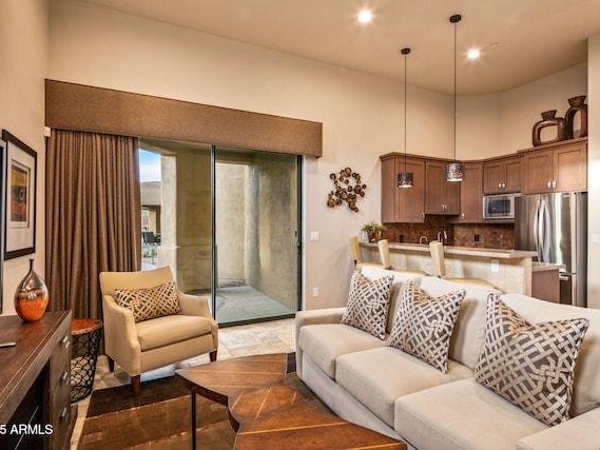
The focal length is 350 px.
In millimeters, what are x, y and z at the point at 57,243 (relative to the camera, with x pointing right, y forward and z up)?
(-2289, 3432, -179)

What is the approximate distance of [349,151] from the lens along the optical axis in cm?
506

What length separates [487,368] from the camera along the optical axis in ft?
5.36

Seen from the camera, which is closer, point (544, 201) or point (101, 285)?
point (101, 285)

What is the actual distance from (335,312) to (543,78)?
5058 millimetres

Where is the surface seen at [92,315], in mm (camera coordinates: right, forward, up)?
(-2009, 3505, -880)

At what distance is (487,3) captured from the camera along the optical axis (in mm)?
3488

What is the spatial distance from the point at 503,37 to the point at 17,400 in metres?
5.26

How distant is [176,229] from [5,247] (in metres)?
1.98

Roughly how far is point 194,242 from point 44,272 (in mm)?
1461

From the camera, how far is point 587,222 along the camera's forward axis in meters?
3.98

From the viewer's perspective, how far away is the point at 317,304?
15.9ft

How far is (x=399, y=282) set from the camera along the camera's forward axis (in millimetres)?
2674

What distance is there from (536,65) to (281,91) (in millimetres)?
3603

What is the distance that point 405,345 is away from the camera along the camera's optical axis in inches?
84.6

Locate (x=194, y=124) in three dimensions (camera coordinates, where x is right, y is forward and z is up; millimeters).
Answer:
(-1183, 4025, 1130)

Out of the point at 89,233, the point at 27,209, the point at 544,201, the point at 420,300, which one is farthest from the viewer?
the point at 544,201

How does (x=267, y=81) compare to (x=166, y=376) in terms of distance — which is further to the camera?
(x=267, y=81)

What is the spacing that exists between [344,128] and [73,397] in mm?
4240

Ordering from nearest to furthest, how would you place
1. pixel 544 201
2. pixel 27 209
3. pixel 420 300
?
pixel 420 300
pixel 27 209
pixel 544 201

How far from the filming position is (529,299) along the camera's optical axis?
5.89ft

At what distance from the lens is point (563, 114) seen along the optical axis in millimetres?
4954

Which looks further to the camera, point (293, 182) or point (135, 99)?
point (293, 182)
